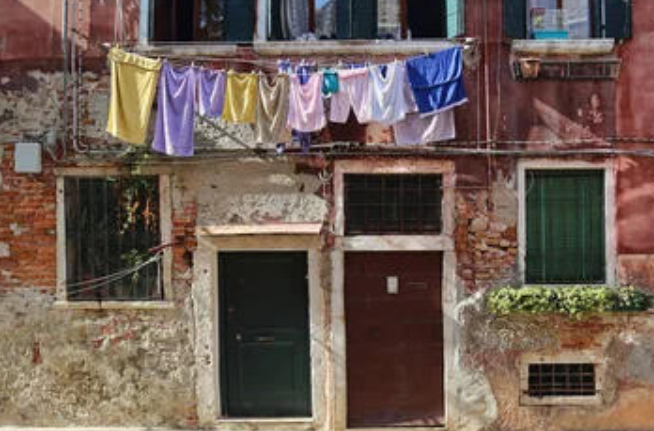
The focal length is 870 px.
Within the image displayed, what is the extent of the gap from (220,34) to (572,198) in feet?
13.6

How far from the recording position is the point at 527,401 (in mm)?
8941

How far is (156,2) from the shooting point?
371 inches

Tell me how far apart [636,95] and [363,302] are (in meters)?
3.60

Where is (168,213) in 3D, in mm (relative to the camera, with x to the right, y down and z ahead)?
(-1660, -24, 9261)

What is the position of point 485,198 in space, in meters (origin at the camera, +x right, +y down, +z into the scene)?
(1.66, -0.18, 8.99)

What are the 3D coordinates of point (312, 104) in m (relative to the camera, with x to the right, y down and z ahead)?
(-0.14, -1.13, 8.83)

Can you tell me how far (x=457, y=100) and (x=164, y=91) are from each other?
3.00m

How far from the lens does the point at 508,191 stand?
29.5 ft

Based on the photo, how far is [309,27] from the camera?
9.32 m

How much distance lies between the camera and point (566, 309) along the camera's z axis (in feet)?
28.6

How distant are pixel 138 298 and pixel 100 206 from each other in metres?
1.06

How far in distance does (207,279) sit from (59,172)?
1.93 meters

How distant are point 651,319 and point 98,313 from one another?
18.9 feet

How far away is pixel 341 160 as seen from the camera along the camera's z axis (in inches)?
358

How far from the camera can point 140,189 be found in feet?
30.5

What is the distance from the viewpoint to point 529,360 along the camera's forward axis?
8.95 m

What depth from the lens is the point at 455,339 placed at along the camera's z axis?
29.5 ft
